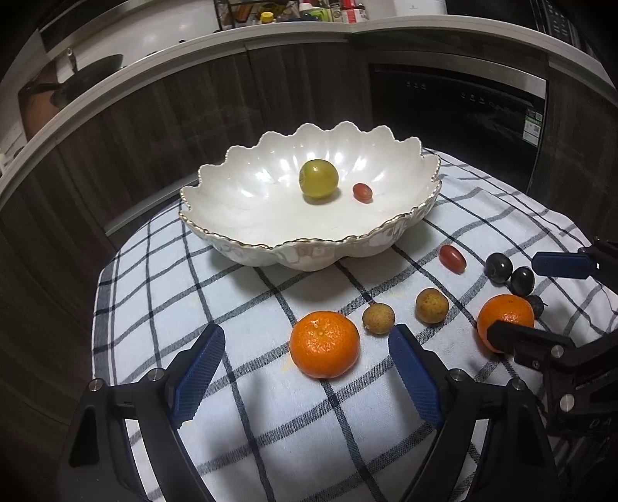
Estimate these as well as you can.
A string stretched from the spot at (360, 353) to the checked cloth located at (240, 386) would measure 8.8 cm.
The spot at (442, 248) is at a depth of 19.1 cm.
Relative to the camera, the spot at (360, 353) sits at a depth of 15.3 cm.
